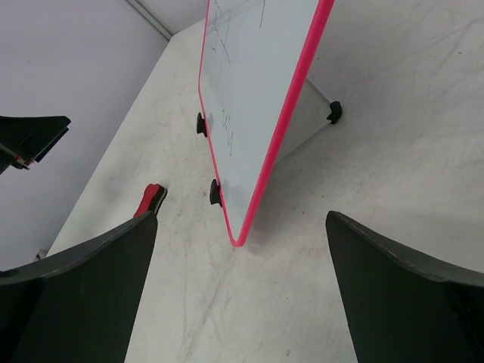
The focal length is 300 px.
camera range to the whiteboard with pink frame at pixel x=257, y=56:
22.4 cm
